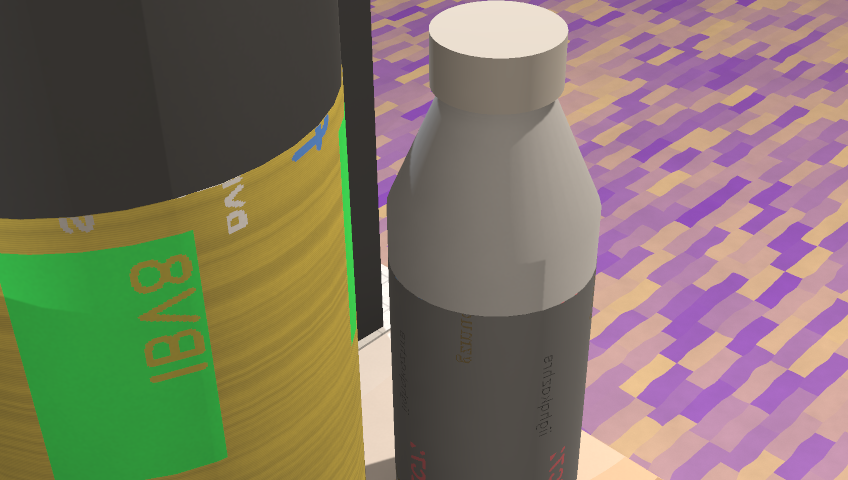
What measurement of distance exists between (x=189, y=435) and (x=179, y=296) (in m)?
0.030

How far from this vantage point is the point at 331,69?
194 mm

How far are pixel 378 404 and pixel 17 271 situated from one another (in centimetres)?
19.8

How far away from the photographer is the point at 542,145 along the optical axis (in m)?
0.247

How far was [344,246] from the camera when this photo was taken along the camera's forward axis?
0.708ft

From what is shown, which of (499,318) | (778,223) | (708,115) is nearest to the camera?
(499,318)

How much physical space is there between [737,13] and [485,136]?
6.518 feet

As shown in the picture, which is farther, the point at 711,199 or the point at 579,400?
the point at 711,199

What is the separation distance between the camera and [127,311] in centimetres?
18.1

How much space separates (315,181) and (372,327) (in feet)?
0.644

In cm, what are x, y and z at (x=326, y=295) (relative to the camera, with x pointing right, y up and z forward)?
(-1.8, -1.0, 21.0)

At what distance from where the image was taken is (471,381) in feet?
0.885

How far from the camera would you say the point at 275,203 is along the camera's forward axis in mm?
187

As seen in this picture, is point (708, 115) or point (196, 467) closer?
point (196, 467)

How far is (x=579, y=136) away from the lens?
1.736 meters

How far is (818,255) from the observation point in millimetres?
1473

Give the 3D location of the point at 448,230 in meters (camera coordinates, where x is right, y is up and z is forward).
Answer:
(0.005, 0.002, 0.251)
